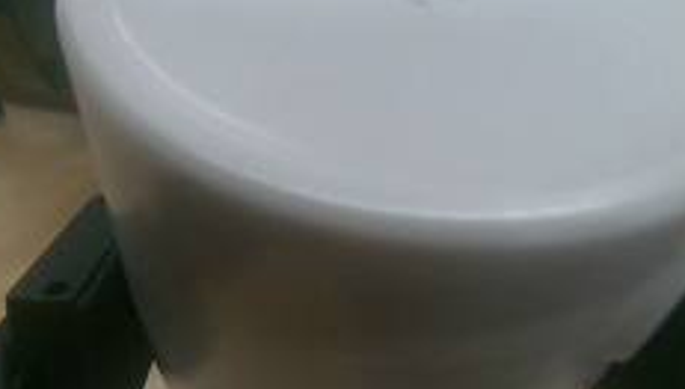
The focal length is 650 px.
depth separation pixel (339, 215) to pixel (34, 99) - 22 cm
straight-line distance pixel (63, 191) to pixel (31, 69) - 5 cm
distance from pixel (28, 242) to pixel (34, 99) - 7 cm
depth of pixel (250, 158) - 5 cm
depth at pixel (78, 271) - 7 cm
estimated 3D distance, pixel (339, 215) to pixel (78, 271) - 4 cm
